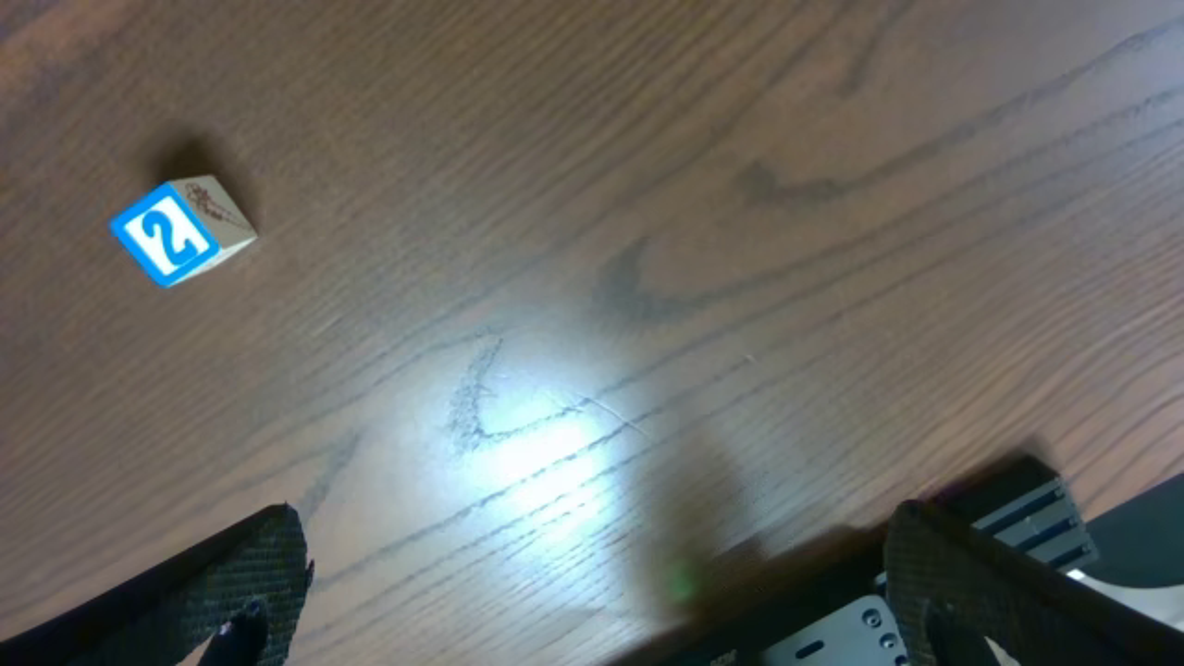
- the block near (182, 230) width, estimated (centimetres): 4.0
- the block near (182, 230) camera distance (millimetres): 219
